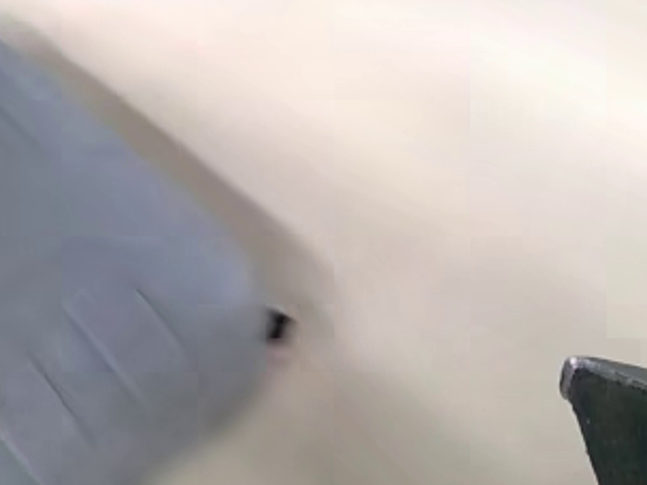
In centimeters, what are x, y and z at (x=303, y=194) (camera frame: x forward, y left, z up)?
(24.0, 0.6, 1.3)

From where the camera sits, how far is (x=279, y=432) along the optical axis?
0.190 meters

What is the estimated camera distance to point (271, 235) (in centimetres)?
23.1

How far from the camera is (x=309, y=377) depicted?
0.199m

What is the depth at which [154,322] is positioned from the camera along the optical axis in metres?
0.173

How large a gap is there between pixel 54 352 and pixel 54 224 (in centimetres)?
3.6

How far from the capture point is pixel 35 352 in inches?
6.62

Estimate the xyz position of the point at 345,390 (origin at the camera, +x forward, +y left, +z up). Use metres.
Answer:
(0.194, -0.005, -0.034)

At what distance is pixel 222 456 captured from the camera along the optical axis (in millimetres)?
189

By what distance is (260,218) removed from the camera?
0.778ft

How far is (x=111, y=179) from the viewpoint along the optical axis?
0.650 ft

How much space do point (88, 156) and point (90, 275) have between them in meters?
0.038

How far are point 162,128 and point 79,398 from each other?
0.131 m

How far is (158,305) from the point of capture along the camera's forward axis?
0.576ft

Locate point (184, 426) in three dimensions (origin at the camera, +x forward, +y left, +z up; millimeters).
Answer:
(181, 31, -41)
